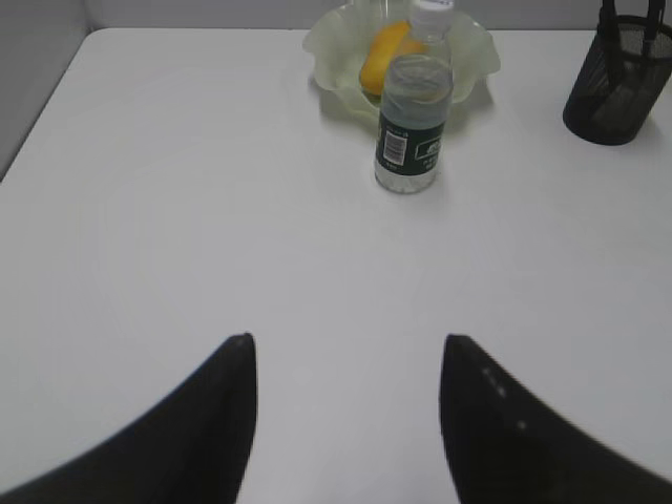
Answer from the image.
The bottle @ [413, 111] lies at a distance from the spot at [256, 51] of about 30.5 centimetres.
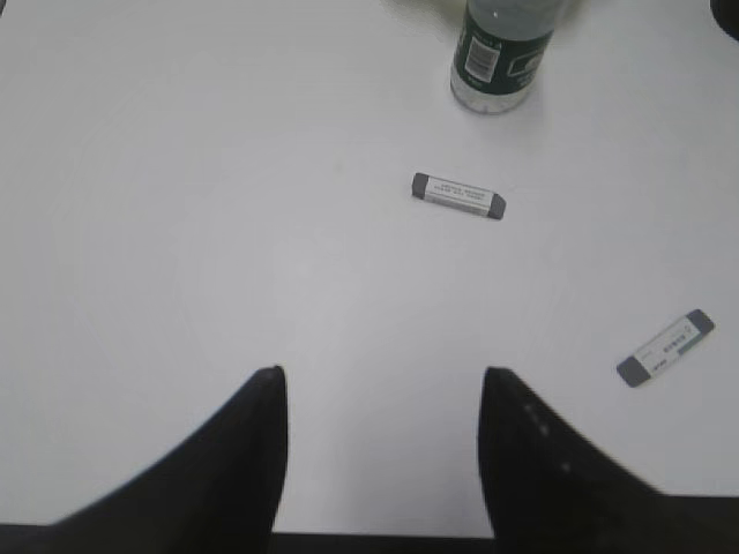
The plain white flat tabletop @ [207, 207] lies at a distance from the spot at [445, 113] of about 18.3 centimetres.
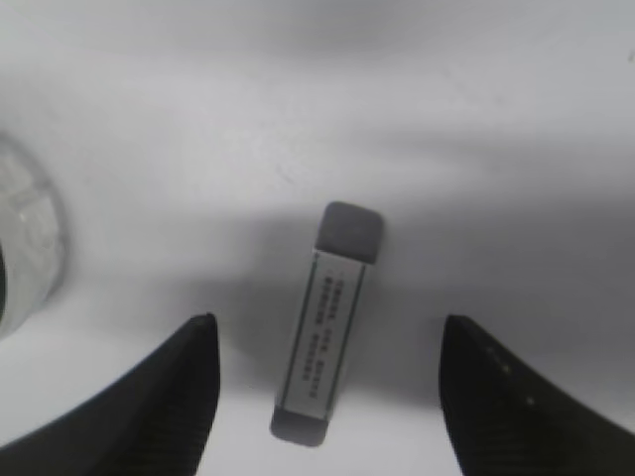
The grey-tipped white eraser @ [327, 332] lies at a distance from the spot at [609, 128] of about 8.1 centimetres.
